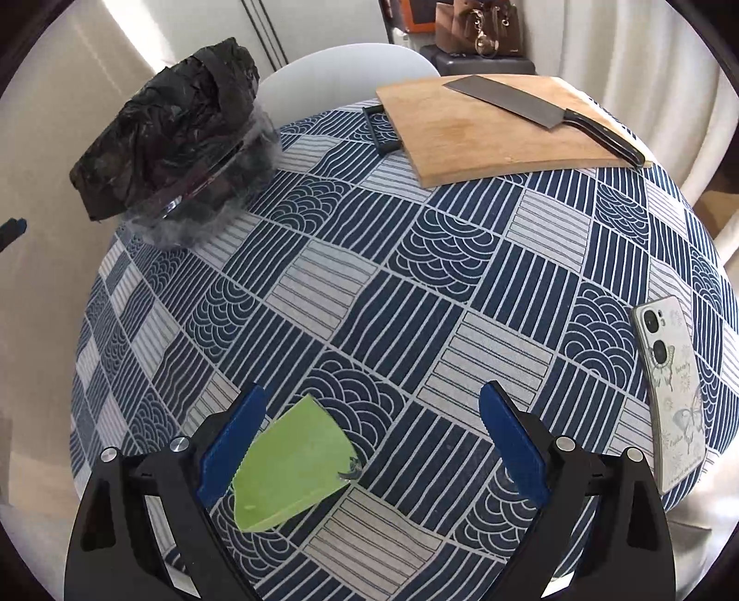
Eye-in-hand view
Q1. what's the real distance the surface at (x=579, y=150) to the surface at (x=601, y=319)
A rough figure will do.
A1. Approx. 20 centimetres

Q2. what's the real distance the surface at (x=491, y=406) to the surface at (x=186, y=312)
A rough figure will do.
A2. Approx. 29 centimetres

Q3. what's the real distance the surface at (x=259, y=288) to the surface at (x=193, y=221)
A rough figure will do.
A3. Approx. 11 centimetres

